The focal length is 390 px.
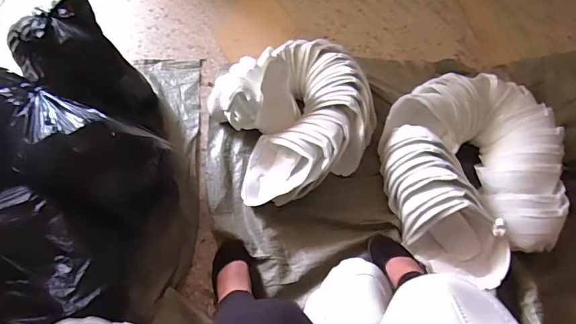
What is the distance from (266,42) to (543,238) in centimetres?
108.6

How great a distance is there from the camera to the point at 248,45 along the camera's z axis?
147.8 cm

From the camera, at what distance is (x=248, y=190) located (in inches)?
40.03

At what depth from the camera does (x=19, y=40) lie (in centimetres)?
101.8

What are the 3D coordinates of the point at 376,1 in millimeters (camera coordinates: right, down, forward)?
(360, -656, 1609)

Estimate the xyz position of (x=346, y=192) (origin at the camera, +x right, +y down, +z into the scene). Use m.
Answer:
(0.152, 0.080, 1.033)

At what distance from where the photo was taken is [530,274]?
85.9 centimetres

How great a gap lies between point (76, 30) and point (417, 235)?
103.7 centimetres

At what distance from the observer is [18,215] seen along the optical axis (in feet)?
2.550

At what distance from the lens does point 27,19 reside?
41.73 inches

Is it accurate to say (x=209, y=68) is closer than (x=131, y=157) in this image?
No

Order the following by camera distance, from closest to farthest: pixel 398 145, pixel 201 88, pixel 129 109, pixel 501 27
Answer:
pixel 398 145
pixel 129 109
pixel 201 88
pixel 501 27

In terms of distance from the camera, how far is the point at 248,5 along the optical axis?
1638mm

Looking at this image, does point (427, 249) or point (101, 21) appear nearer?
point (427, 249)

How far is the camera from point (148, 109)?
121.8cm

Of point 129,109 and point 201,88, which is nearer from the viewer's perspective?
point 129,109

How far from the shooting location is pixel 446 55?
1380 mm

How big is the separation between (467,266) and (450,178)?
20.2cm

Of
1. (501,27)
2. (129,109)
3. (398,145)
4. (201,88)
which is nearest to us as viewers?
(398,145)

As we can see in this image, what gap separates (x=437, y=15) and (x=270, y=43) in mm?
666

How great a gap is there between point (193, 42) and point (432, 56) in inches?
34.41

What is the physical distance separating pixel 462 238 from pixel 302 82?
2.065ft

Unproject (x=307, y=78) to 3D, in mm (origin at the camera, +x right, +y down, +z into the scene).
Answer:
(58, -252, 1188)
